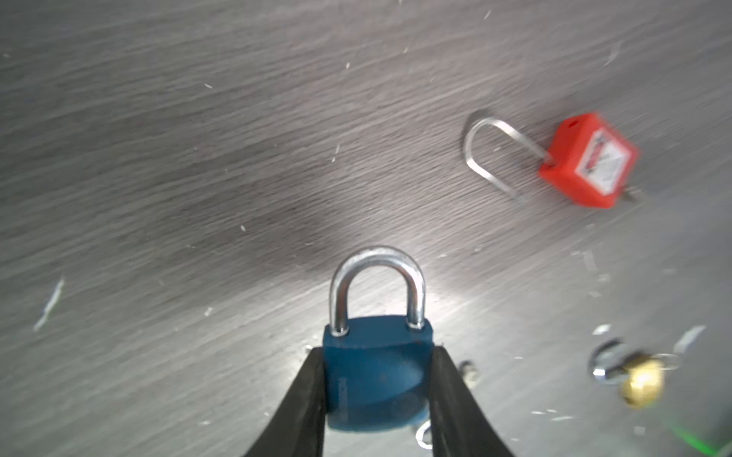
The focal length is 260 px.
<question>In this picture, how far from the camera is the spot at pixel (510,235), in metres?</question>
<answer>Approx. 0.171 metres.</answer>
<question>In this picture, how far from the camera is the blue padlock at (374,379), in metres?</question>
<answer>Approx. 0.082 metres.</answer>
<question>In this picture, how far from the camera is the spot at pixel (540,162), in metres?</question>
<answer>Approx. 0.170 metres.</answer>
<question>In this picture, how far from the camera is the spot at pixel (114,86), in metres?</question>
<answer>Approx. 0.110 metres.</answer>
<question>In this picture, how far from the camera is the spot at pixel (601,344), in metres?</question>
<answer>Approx. 0.205 metres.</answer>
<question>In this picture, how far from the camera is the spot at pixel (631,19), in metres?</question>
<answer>Approx. 0.178 metres.</answer>
